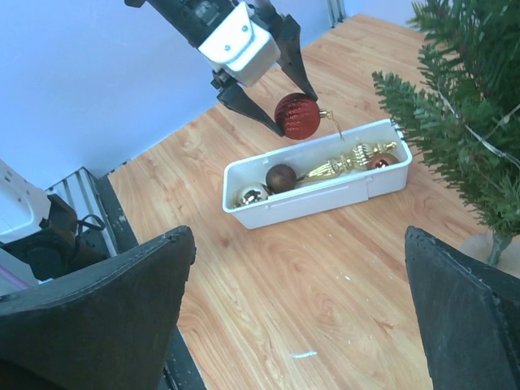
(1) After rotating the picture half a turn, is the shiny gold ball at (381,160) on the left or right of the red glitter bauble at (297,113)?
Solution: Left
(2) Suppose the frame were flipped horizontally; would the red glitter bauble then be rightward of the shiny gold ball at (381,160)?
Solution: Yes
